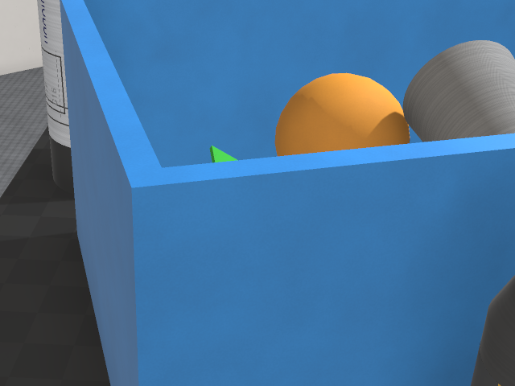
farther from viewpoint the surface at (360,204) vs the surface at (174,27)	the surface at (174,27)
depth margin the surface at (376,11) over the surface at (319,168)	0.255 metres
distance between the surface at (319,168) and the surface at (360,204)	0.024 metres
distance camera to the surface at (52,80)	0.568 metres
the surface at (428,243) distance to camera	0.306 metres
